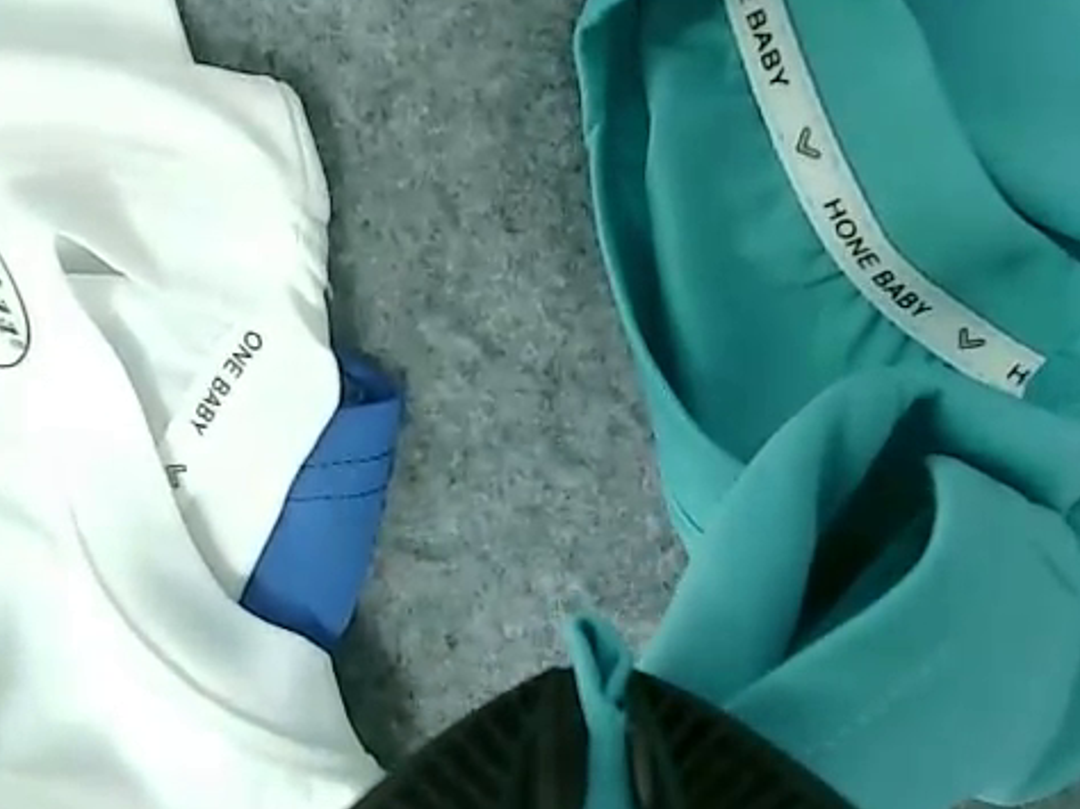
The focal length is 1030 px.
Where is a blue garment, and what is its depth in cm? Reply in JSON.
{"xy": [322, 516], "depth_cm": 19.7}
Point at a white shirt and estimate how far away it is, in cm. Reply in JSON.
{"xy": [92, 436], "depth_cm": 18.8}
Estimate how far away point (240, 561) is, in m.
0.200
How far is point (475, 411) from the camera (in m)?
0.202
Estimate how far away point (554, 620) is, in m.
0.216
